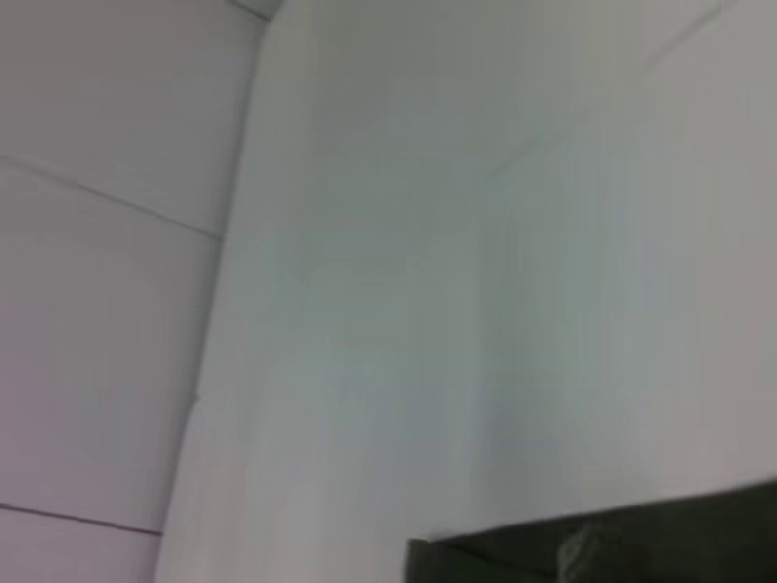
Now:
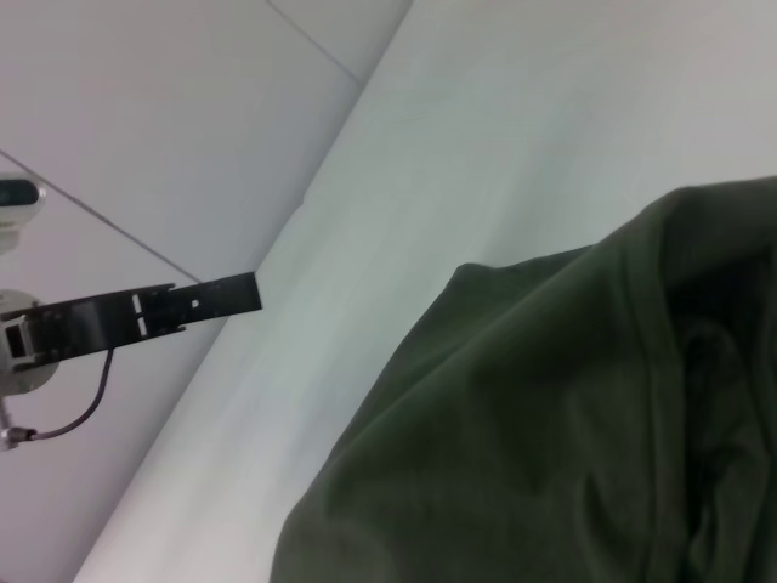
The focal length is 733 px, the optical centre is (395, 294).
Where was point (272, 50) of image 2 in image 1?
[111, 237]
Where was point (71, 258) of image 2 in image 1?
out of view
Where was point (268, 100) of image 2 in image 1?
[124, 292]
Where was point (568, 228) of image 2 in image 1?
[537, 483]
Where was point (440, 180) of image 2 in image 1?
[349, 381]
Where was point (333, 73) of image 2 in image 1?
[186, 237]
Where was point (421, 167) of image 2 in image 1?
[321, 359]
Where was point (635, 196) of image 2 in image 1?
[608, 443]
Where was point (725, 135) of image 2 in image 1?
[694, 360]
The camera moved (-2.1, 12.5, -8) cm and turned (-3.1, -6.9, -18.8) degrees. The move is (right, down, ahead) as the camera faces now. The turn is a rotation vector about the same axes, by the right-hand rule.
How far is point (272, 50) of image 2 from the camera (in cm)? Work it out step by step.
In image 1: (111, 237)
Lens distortion: small
With the camera's turn undone = (111, 237) rotated by (3.1, 6.9, 18.8) degrees = (243, 128)
Disparity in y = 128 - 50 = 78 px
Pixels from centre = 128 - 294 = -166 px
Depth = (focal length * move down - pixels from centre * move ahead) / disparity = (733 * 12.5 - (-166) * (-8)) / 78 = (9162.5 - 1328) / 78 = 7834.5 / 78 = 100.4 cm
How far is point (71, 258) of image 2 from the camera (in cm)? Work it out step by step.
In image 1: out of view, so can't triangulate
Depth ~ 85.6 cm
